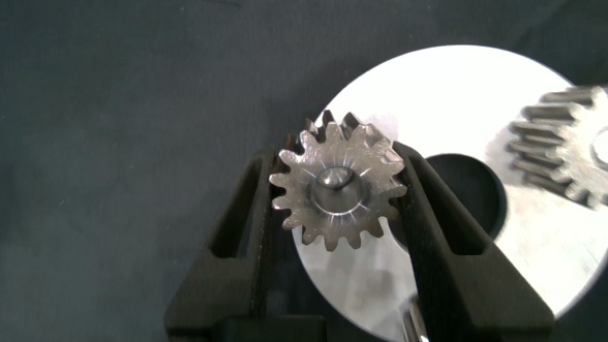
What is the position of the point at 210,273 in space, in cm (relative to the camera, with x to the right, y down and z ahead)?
(-2.0, 2.2, 7.3)

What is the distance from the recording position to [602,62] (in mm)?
134

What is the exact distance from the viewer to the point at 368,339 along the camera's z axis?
0.17m

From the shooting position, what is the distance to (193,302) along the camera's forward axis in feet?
0.22

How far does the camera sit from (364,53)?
14.4cm

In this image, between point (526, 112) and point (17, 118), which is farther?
point (17, 118)

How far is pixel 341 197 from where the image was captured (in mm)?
105

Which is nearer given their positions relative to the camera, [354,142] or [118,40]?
[354,142]

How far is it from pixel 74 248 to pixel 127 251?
0.102 feet

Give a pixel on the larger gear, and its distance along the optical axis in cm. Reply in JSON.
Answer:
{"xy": [338, 194], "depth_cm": 10.5}

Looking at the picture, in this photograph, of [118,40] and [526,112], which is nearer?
[526,112]

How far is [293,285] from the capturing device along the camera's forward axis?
166 millimetres

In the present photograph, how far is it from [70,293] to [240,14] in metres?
0.17

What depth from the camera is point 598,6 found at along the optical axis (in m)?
0.13

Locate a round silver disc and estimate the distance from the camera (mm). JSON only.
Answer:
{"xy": [453, 97], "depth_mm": 133}

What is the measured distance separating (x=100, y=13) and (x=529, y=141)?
19.4cm

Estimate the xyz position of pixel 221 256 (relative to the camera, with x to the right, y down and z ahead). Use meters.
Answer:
(-0.020, 0.021, 0.082)

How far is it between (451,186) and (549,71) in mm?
57

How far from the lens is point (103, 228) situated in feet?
0.57
